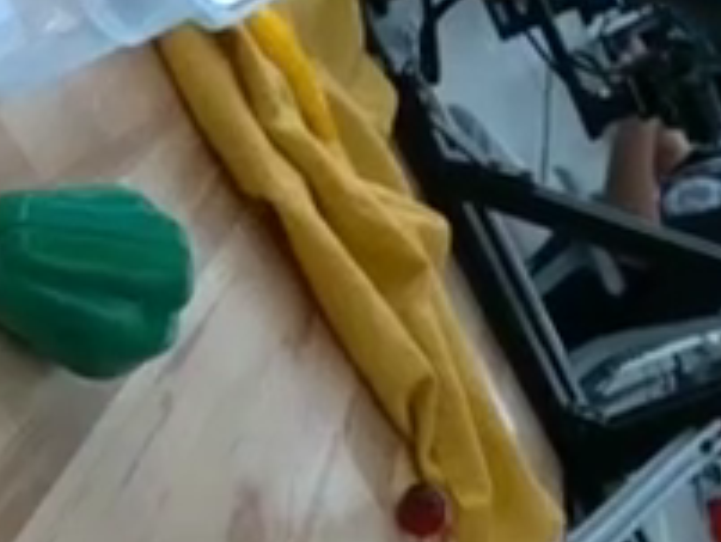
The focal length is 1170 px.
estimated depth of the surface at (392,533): 49.4 centimetres
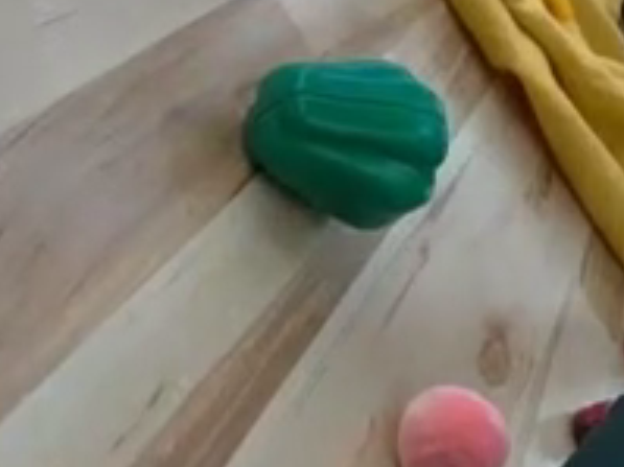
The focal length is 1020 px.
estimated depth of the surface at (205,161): 28.8 centimetres
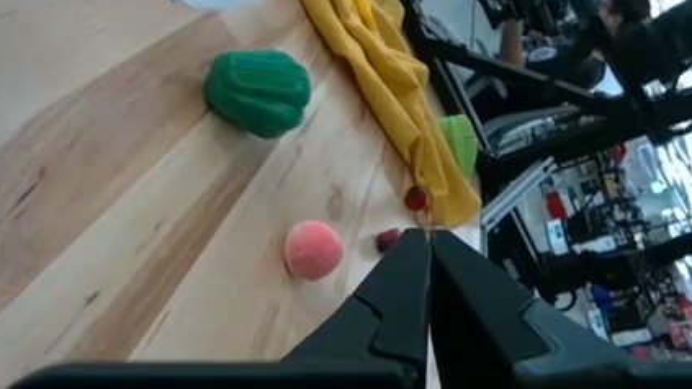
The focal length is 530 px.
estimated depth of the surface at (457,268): 8.4 centimetres
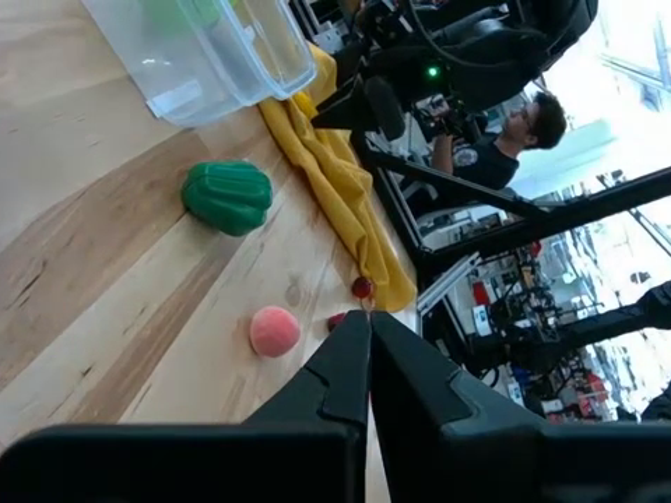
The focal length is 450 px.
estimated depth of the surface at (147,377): 21.9 centimetres
